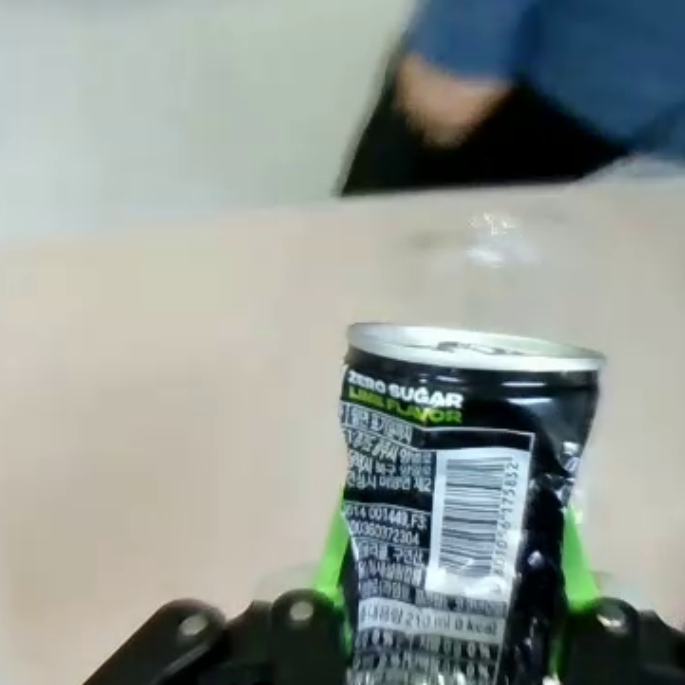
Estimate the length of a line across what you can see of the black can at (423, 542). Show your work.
Physical size: about 4.0 cm
Edge pixels: (350, 534), (559, 557)
Size in the image = sqrt((559 - 350)^2 + (557 - 534)^2) = 210 px
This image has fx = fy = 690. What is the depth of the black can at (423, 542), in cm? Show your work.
Distance = focal length * physical size / size in the image = 690 * 4.0 / 210 = 13.1 cm
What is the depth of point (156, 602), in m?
0.366
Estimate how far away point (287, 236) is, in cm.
40.8
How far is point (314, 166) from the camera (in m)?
1.163
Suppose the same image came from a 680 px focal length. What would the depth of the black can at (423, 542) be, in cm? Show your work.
Distance = focal length * physical size / size in the image = 680 * 4.0 / 210 = 13.0 cm
